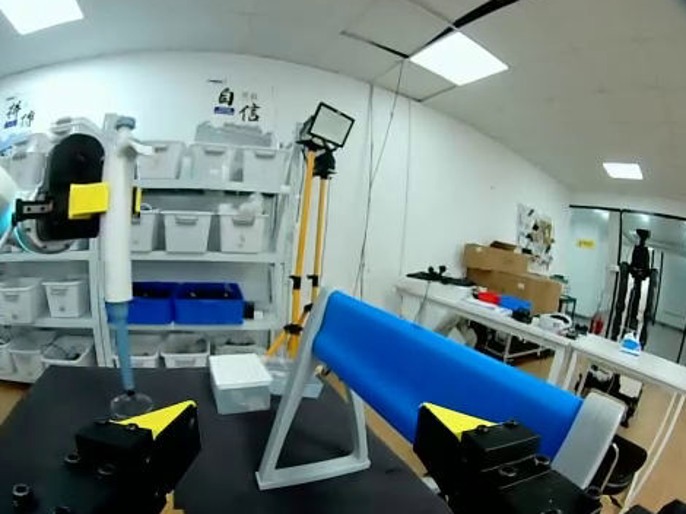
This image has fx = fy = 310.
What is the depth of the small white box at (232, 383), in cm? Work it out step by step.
True size ≈ 10.9 cm
Edges: (211, 385), (271, 380)
Size in pixels = √((271 − 211)² + (385 − 380)²) = 60 px
Depth = focal length × true size / size in pixels = 310 × 10.9 / 60 = 56.3 cm
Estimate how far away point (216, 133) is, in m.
2.016
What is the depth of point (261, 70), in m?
2.002
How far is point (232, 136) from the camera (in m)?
2.065
